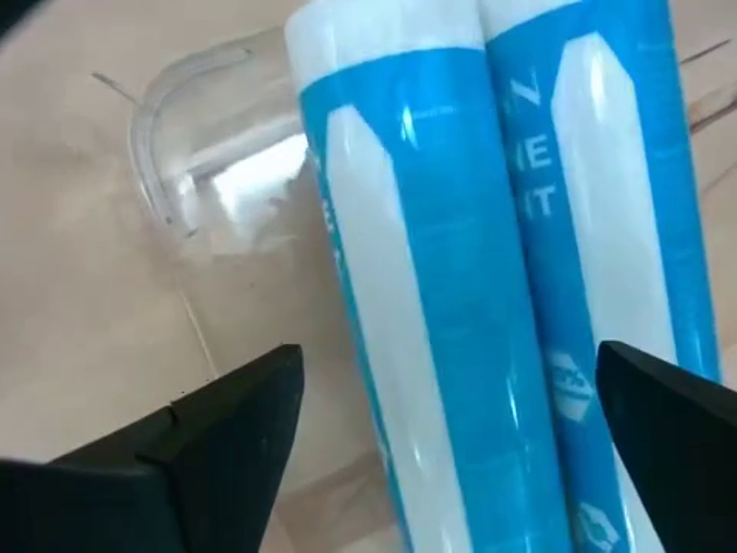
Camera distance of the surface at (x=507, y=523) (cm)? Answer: 11.6 cm
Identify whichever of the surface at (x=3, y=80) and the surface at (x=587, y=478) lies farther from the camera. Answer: the surface at (x=3, y=80)
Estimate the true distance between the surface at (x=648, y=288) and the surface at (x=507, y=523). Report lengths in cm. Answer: 6.5 cm
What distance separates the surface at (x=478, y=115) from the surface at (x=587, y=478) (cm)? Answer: 9.5 cm
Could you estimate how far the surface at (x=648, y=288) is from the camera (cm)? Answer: 11.0 cm
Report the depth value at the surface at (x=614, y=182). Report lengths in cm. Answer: 10.7 cm
